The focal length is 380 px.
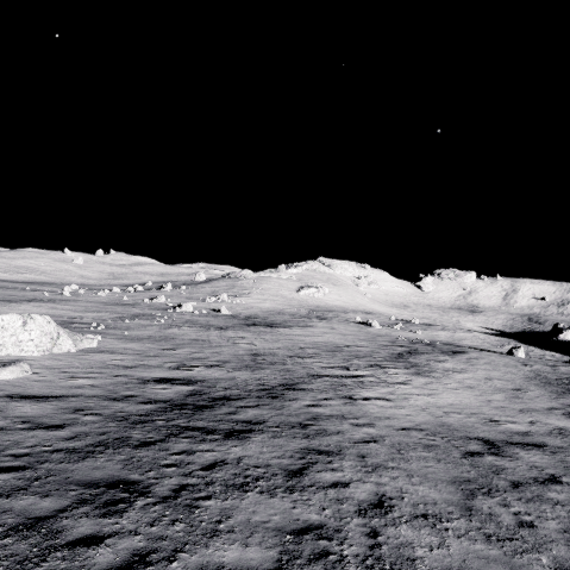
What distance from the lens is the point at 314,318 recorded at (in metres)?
65.1

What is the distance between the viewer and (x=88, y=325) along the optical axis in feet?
109

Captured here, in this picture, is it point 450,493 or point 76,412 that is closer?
point 450,493

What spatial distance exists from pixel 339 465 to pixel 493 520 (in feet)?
12.1

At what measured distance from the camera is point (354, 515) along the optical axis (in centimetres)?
777

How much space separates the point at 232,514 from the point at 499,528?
5839mm

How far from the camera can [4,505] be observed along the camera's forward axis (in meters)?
6.34

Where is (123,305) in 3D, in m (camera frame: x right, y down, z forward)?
(-23.86, 3.32, 54.18)

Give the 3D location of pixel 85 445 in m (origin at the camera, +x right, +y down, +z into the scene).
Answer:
(-5.35, 4.34, 9.40)

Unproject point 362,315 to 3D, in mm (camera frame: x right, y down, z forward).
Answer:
(15428, 6949, 78421)

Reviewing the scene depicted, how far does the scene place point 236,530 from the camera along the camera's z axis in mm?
6597

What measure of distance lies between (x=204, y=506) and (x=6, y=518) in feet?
11.6

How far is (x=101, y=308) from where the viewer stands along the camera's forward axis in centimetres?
4596

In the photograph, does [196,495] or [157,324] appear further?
[157,324]

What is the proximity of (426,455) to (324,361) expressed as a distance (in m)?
15.3

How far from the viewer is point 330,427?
44.8 ft

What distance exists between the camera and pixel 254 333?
3846 centimetres

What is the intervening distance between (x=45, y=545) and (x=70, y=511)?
1.02 meters

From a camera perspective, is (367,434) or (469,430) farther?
(469,430)

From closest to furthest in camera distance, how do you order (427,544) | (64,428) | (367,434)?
(427,544), (64,428), (367,434)

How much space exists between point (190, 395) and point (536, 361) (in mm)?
38835

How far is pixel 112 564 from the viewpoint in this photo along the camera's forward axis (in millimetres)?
5253

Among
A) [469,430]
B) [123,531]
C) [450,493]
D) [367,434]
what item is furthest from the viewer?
[469,430]
